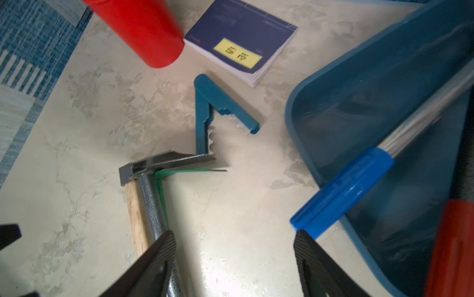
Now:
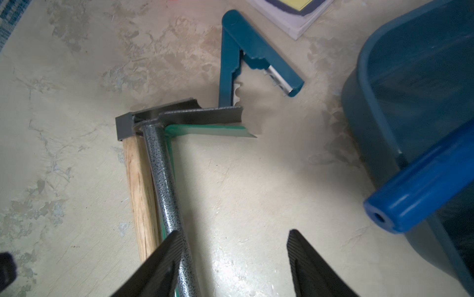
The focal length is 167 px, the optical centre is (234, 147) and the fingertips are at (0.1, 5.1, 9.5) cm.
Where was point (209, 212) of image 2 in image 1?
[195, 238]
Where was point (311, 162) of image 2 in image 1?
[274, 186]
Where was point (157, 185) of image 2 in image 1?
[149, 220]
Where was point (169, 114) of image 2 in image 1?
[155, 165]
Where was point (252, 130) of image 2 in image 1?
[225, 165]
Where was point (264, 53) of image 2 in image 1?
[227, 104]
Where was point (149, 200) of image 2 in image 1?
[146, 232]
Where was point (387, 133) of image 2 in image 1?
[309, 164]
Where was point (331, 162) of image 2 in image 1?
[290, 185]
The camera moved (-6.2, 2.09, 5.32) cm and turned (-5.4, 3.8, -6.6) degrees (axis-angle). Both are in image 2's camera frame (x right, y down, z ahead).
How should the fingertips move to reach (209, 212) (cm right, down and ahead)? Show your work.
Match in image 1: (195, 238)
Lens distortion: small
Without the rotation = (195, 238) rotated by (5.4, -3.8, 6.6) degrees = (176, 215)
Parallax in x = 176 - 209 = -33 px
Pixels from centre = 176 - 234 = -58 px
Depth = (focal length × move right - pixels from centre × move ahead) / parallax = (167 × (-6.2) - (-58) × 5.32) / (-33) = (-1035.4 - (-308.56)) / (-33) = -726.84 / (-33) = 22.0 cm
Right of the camera ≈ -3.3 cm
Down from the camera ≈ 8.0 cm
From the fingertips = (right, down, depth) - fingertips = (-3.3, 8.0, 22.0) - (0.1, 5.1, 9.5) = (-3.4, 2.9, 12.5) cm
If I closed now, would that point be between the fingertips? no
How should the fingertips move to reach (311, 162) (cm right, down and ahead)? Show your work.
Match in image 1: (274, 186)
Lens distortion: small
Without the rotation = (274, 186) rotated by (5.4, -3.8, 6.6) degrees = (258, 173)
Parallax in x = 258 - 311 = -53 px
Pixels from centre = 258 - 234 = 24 px
Depth = (focal length × move right - pixels from centre × move ahead) / parallax = (167 × (-6.2) - 24 × 5.32) / (-53) = (-1035.4 - 127.68) / (-53) = -1163.08 / (-53) = 21.9 cm
Right of the camera = (x - centre x) × depth / focal length = (311 - 234) × 21.9 / 167 = 10.1 cm
Down from the camera = (y - centre y) × depth / focal length = (162 - 147) × 21.9 / 167 = 2.0 cm
From the fingertips = (right, down, depth) - fingertips = (10.1, 2.0, 21.9) - (0.1, 5.1, 9.5) = (10.0, -3.1, 12.4) cm
If I closed now, would that point be between the fingertips? no
